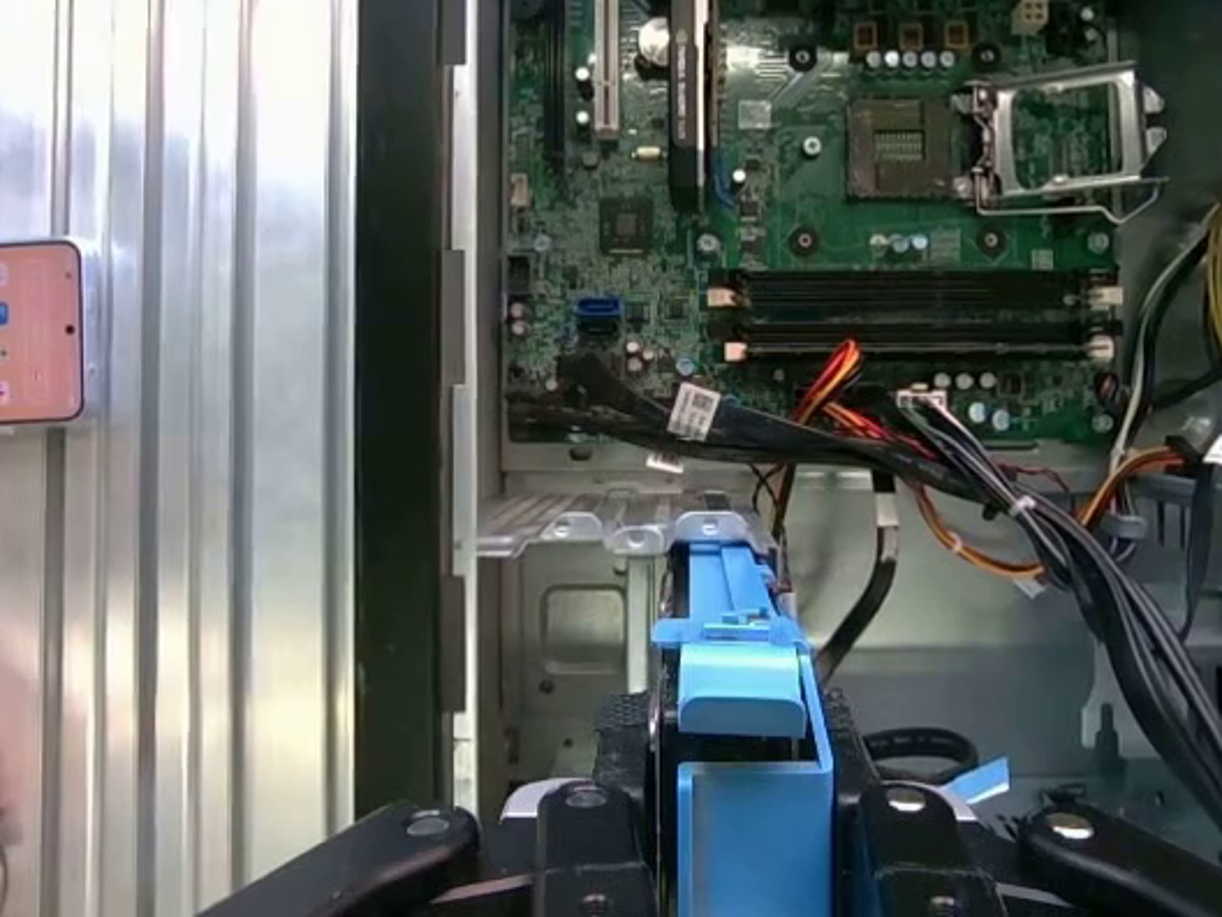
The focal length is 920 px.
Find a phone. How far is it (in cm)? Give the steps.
Position in the image: (5, 336)
Edges: (10, 244), (10, 424)
Apparent size = 424 - 244 = 180 px
True size ≈ 7.5 cm
Distance = focal length * true size / apparent size = 920 * 7.5 / 180 = 38.3 cm
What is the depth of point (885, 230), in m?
0.368
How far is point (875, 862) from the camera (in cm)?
9.6
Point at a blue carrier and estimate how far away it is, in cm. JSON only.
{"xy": [744, 719], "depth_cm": 12.5}
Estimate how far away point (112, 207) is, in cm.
38.5
